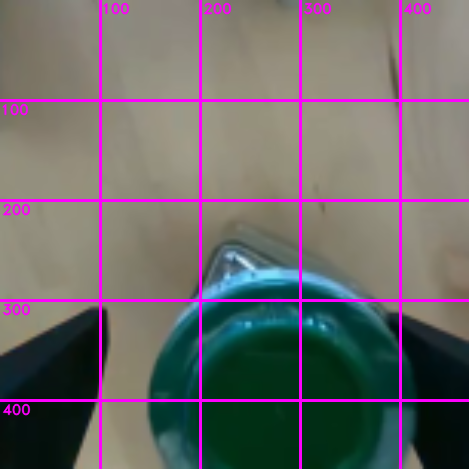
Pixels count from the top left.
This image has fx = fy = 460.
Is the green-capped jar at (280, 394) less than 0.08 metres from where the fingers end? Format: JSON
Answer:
{"answer": true}
